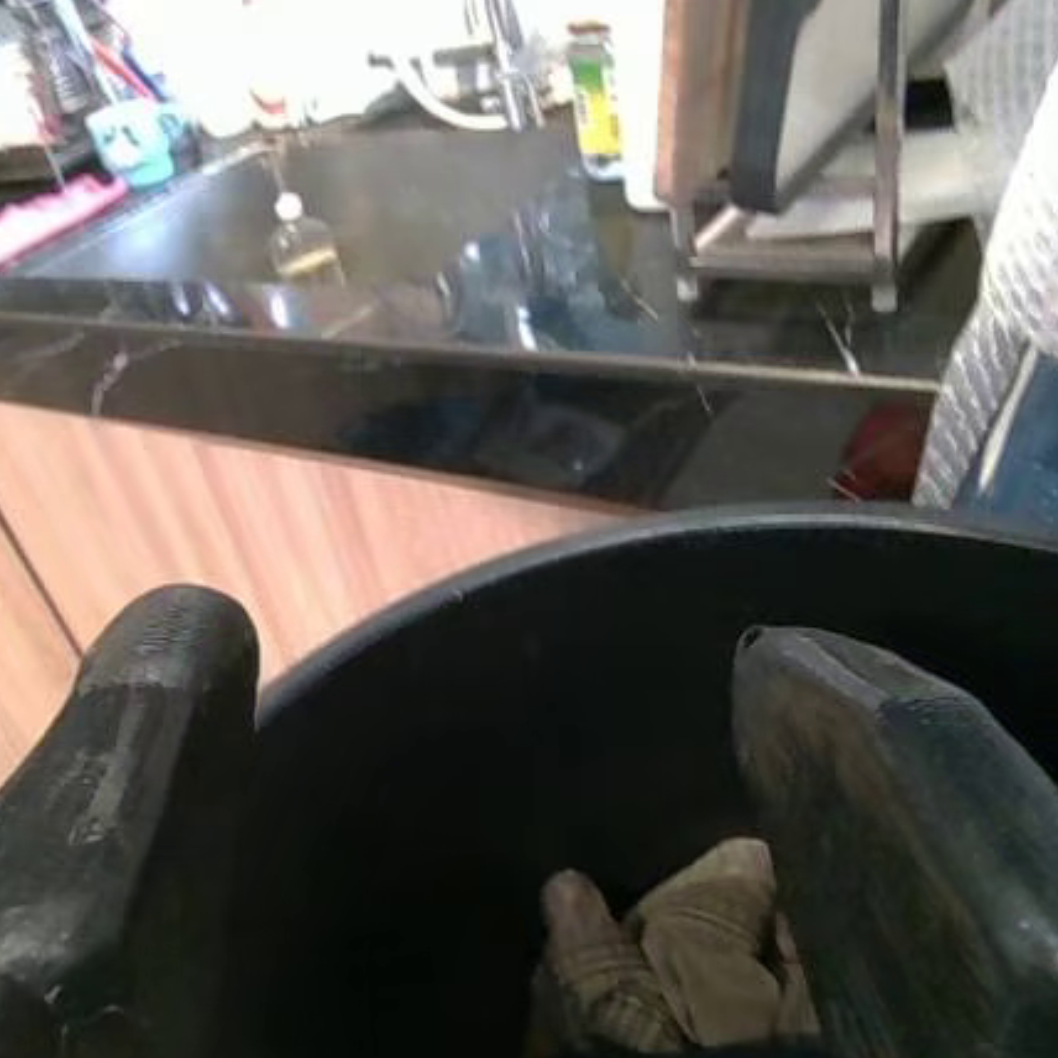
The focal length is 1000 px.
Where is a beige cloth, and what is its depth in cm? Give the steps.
Position in the image: (700, 970)
Endpoints: (656, 888), (676, 1050)
Size in the image = sqrt((676 - 656)^2 + (1050 - 888)^2) = 163 px
Real size: about 5.1 cm
Depth = focal length * real size / size in the image = 1000 * 5.1 / 163 = 31.3 cm
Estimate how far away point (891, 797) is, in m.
0.070
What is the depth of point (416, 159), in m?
0.969
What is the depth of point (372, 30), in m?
1.117
